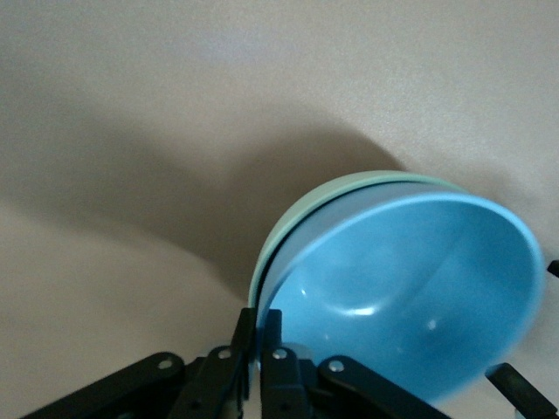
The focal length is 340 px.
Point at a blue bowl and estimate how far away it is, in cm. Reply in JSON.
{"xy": [410, 278], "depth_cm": 19.1}
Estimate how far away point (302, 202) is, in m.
0.17
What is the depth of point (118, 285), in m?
0.22
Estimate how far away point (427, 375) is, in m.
0.18
